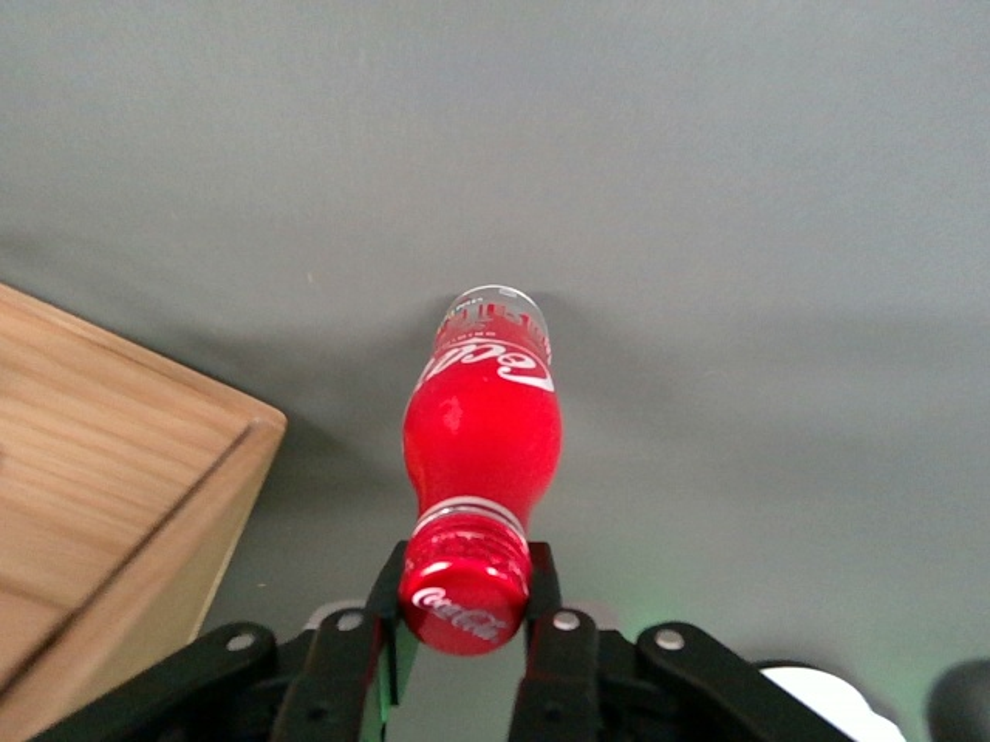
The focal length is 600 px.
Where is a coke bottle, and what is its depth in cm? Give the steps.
Position in the image: (480, 425)
Opposite edges: (408, 469), (555, 472)
Size in pixels = √((555 - 408)² + (472 - 469)²) = 147 px
True size ≈ 4.3 cm
Depth = focal length × true size / size in pixels = 600 × 4.3 / 147 = 17.6 cm
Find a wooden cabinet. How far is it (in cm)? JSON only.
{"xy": [109, 479], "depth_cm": 24.2}
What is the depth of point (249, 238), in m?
0.31
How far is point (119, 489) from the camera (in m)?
0.24
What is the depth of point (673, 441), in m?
0.36
